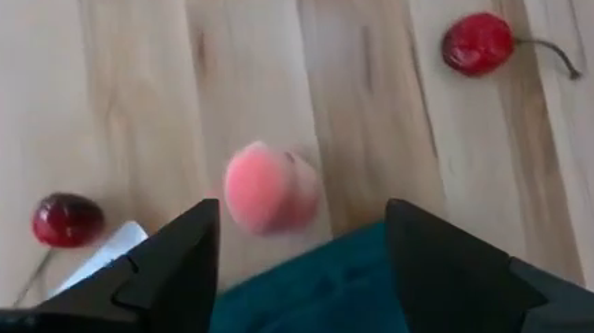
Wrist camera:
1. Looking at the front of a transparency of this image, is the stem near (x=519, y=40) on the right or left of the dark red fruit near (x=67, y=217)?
right
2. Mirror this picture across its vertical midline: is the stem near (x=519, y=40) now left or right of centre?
left
